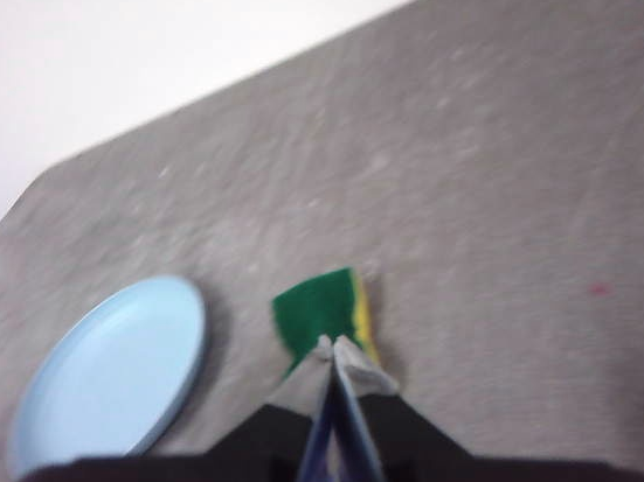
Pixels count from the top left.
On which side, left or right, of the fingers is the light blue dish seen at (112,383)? Left.
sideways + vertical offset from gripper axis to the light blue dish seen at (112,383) Left 0.191m; down 0.199m.
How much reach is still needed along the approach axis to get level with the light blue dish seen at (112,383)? 0.272m.
